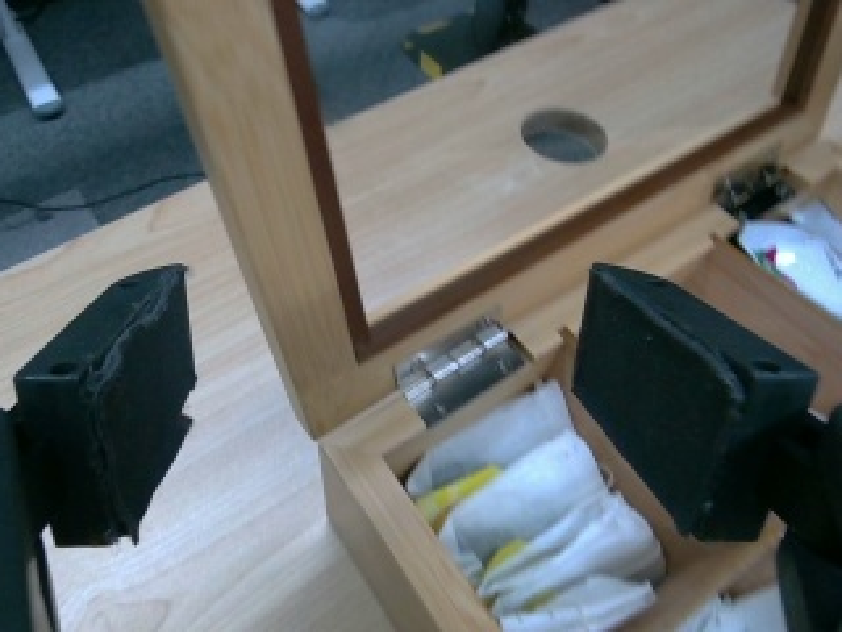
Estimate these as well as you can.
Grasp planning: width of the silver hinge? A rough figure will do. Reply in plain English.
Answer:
I'd say 2 cm.
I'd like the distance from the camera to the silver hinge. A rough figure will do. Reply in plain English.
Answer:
Roughly 16 cm.
